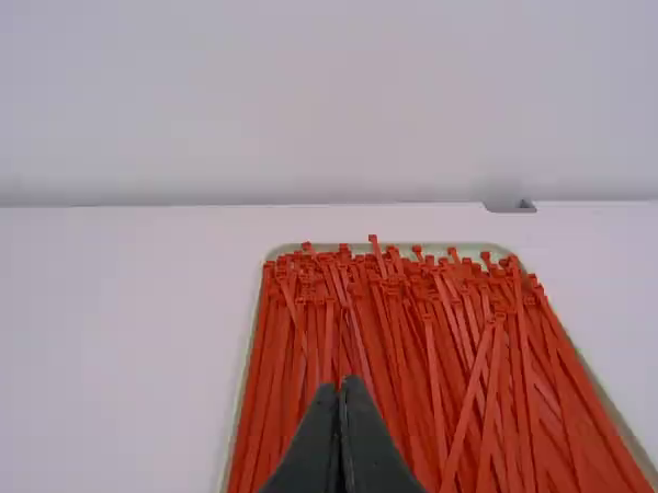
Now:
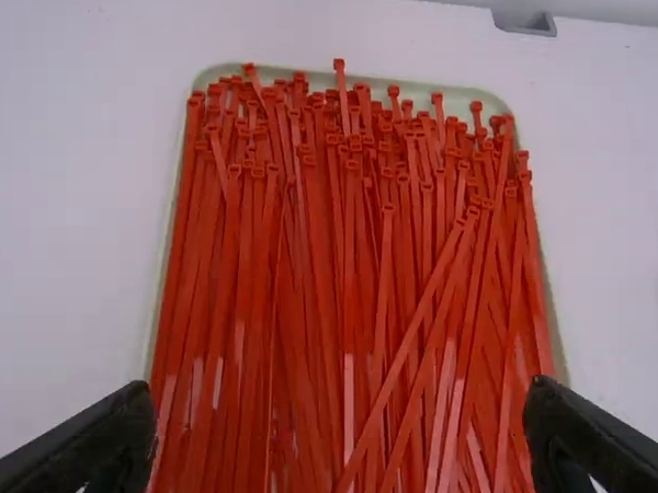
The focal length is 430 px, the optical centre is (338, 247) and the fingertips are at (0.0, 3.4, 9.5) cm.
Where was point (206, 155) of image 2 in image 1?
[278, 297]
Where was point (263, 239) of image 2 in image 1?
[326, 346]
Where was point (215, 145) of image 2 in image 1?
[284, 288]
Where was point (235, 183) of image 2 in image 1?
[301, 310]
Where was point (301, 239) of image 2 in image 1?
[357, 344]
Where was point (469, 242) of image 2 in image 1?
[503, 337]
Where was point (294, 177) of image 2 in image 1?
[347, 304]
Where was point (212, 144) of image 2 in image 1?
[282, 288]
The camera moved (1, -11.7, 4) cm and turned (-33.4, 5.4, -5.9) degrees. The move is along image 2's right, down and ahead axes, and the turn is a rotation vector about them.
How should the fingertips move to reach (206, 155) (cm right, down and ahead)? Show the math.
Match in image 1: (278, 297)
Lens distortion: small
Without the rotation = (278, 297) rotated by (33.4, -5.4, 5.9) degrees = (234, 18)
Parallax in y = 18 − 155 = -137 px
Pixels from centre = 18 − 247 = -229 px
Depth = (focal length × move down − pixels from centre × move ahead) ÷ parallax = (430 × (-11.7) − (-229) × 4) ÷ (-137) = (-5031 − (-916)) ÷ (-137) = -4115 ÷ (-137) = 30.0 cm
Right of the camera = (x − centre x) × depth ÷ focal length = (206 − 338) × 30.0 ÷ 430 = -9.2 cm
Down from the camera = (y − centre y) × depth ÷ focal length = (155 − 247) × 30.0 ÷ 430 = -6.4 cm
From the fingertips = (right, down, depth) − fingertips = (-9.2, -6.4, 30.0) − (0.0, 3.4, 9.5) = (-9.2, -9.8, 20.5) cm
Between the fingers? no
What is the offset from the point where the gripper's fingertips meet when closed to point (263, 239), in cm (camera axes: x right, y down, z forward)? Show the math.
Match in image 1: (326, 346)
Lens distortion: small
Without the rotation = (326, 346) rotated by (33.4, -5.4, 5.9) degrees = (286, 83)
Parallax in y = 83 − 239 = -156 px
Pixels from centre = 83 − 247 = -164 px
Depth = (focal length × move down − pixels from centre × move ahead) ÷ parallax = (430 × (-11.7) − (-164) × 4) ÷ (-156) = (-5031 − (-656)) ÷ (-156) = -4375 ÷ (-156) = 28.0 cm
Right of the camera = (x − centre x) × depth ÷ focal length = (263 − 338) × 28.0 ÷ 430 = -4.9 cm
Down from the camera = (y − centre y) × depth ÷ focal length = (239 − 247) × 28.0 ÷ 430 = -0.5 cm
From the fingertips = (right, down, depth) − fingertips = (-4.9, -0.5, 28.0) − (0.0, 3.4, 9.5) = (-4.9, -3.9, 18.5) cm
Between the fingers? no
